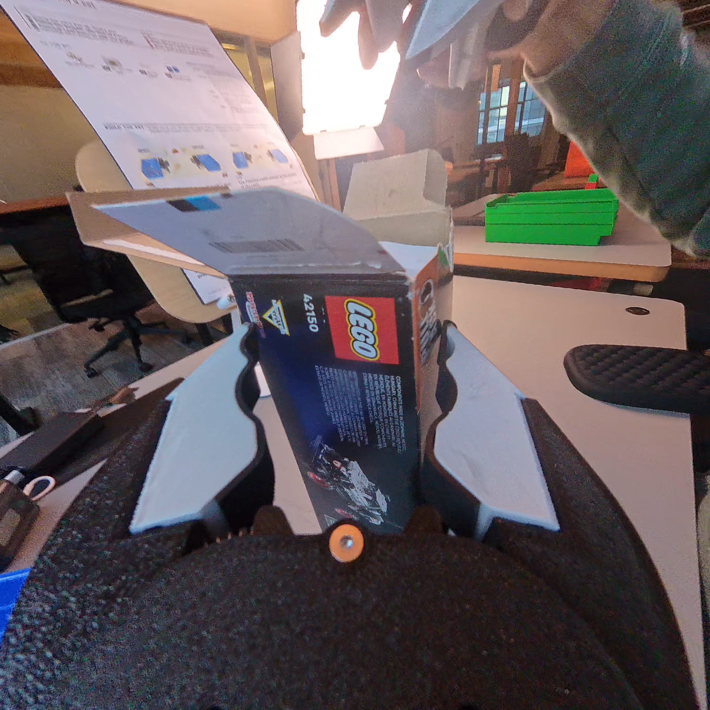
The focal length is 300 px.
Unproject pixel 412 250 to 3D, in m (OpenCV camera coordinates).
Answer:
(0.024, -0.045, 0.128)

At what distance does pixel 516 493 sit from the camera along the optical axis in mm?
65

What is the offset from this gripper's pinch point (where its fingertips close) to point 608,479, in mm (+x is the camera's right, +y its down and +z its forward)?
(258, 142, 151)

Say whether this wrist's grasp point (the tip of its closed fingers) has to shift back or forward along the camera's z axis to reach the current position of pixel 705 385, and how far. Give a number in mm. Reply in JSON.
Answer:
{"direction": "forward", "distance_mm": 213}

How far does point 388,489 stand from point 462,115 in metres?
5.515

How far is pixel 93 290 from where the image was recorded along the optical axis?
1984 mm

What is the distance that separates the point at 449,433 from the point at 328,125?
0.877 meters

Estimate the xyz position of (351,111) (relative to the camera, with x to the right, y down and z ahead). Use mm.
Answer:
(-9, -573, 700)

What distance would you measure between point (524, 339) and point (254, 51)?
489.6 centimetres

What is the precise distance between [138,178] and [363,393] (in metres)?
0.435

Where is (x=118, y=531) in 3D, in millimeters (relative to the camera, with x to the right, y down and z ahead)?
(-45, 34, 57)

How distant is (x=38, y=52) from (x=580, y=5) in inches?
21.55

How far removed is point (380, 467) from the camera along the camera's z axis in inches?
5.68

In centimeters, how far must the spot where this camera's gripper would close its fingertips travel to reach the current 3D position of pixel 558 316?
60.1

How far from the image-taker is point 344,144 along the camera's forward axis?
747 millimetres

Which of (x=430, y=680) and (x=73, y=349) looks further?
(x=73, y=349)

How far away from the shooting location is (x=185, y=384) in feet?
0.307

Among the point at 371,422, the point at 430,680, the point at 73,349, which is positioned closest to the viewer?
the point at 430,680

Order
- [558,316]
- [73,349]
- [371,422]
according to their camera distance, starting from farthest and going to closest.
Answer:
[73,349]
[558,316]
[371,422]

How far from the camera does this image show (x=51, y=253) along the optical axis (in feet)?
5.686

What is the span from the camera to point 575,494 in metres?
0.064

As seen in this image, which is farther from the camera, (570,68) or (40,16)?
(40,16)

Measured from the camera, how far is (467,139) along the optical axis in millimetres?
4381

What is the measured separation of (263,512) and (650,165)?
1.212 feet

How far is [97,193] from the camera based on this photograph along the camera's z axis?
0.908ft

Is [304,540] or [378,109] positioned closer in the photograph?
[304,540]

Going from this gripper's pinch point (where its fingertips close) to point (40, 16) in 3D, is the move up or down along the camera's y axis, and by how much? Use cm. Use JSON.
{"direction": "up", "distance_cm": 39.4}
